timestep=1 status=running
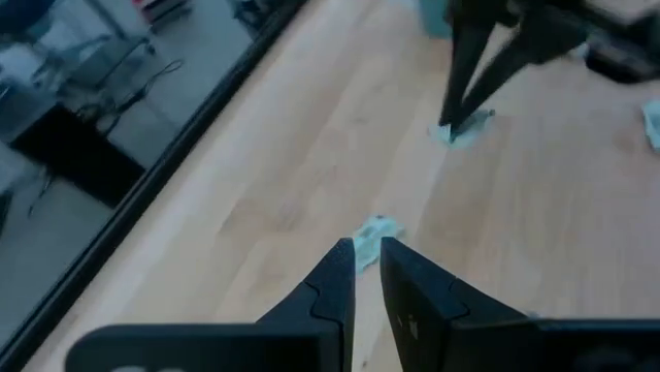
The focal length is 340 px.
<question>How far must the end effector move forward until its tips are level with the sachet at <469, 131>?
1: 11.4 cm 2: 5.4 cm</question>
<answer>1</answer>
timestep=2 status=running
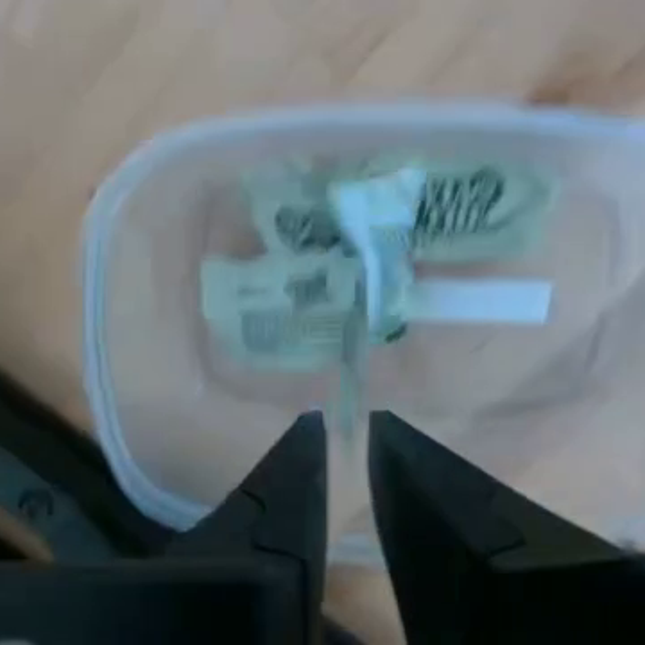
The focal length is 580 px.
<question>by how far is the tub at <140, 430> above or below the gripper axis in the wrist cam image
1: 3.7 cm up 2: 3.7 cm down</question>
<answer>2</answer>
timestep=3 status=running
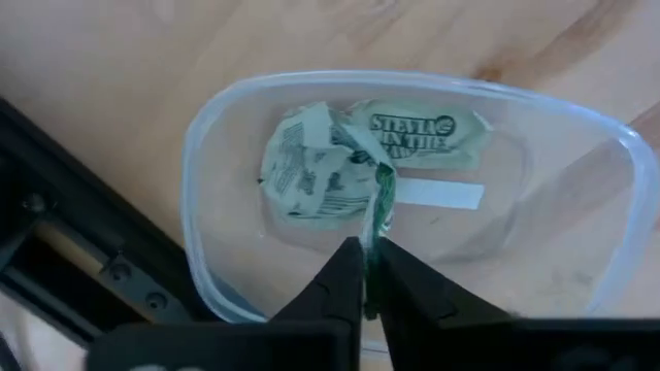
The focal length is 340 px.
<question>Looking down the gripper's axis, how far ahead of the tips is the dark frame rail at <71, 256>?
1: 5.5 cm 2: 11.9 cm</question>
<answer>1</answer>
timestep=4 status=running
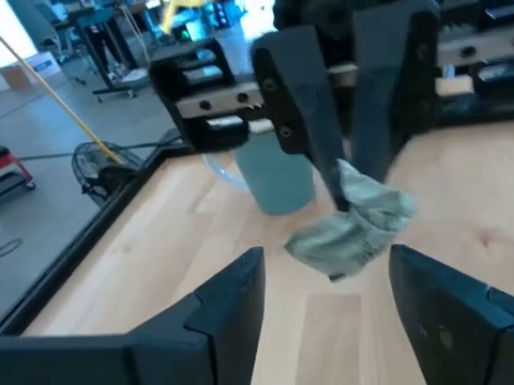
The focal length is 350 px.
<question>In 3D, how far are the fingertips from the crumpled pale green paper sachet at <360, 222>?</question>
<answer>1.7 cm</answer>
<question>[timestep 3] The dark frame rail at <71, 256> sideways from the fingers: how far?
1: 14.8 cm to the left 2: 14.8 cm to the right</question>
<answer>1</answer>
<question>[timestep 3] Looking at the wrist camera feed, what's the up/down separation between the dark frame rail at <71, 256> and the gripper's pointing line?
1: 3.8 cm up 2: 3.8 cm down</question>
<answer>2</answer>
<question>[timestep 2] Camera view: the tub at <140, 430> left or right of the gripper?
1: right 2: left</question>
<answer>2</answer>
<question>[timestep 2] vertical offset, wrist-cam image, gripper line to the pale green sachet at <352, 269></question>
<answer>2.0 cm up</answer>
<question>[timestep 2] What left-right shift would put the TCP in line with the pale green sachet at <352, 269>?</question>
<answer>0.6 cm to the right</answer>
